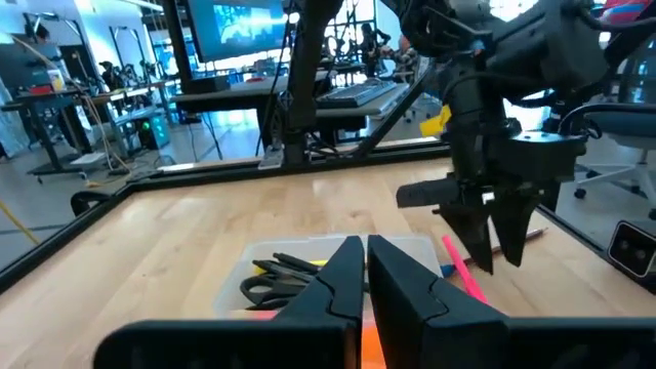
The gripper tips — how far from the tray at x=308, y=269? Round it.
My estimate: 29 cm.
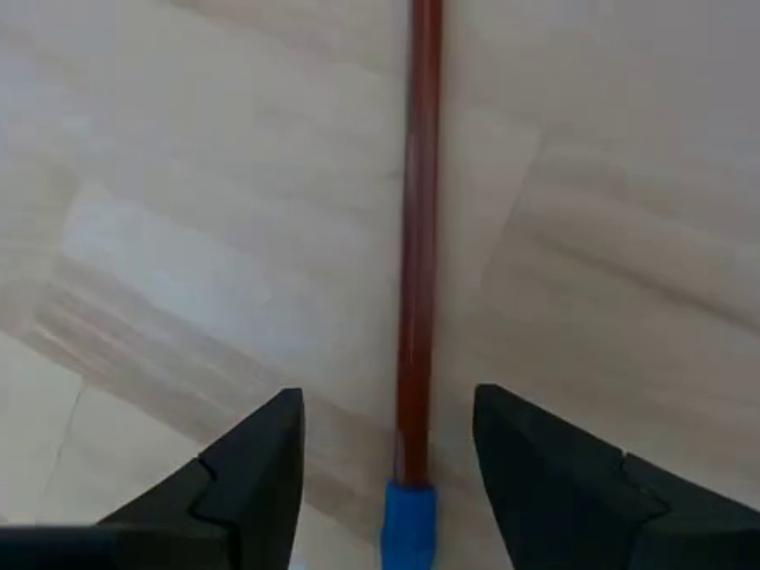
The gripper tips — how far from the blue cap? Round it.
My estimate: 3 cm.
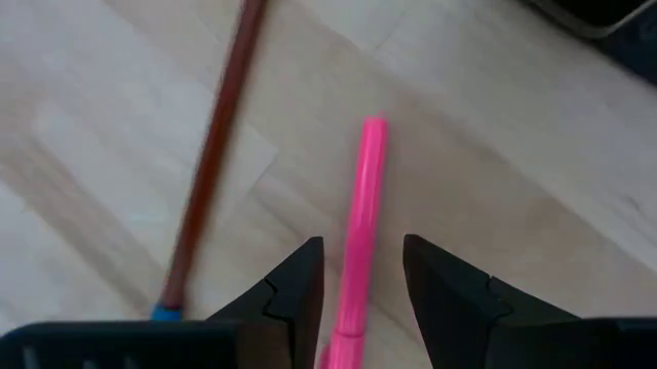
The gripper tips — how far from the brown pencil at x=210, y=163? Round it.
My estimate: 8 cm.
